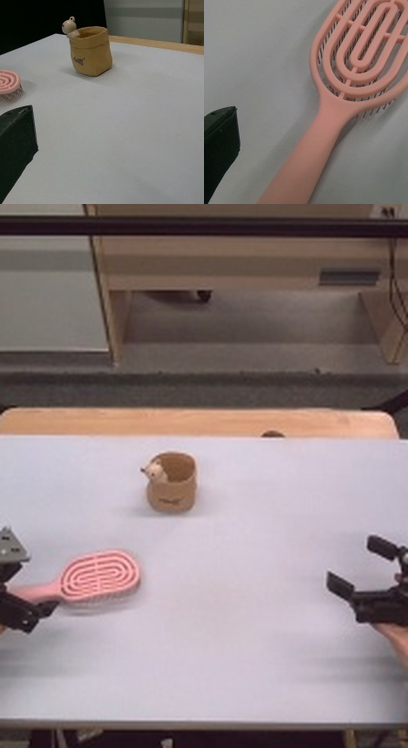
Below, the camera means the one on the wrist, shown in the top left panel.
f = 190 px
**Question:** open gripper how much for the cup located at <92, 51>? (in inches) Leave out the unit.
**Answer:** 3.0

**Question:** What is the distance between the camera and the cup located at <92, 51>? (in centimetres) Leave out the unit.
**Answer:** 34.0

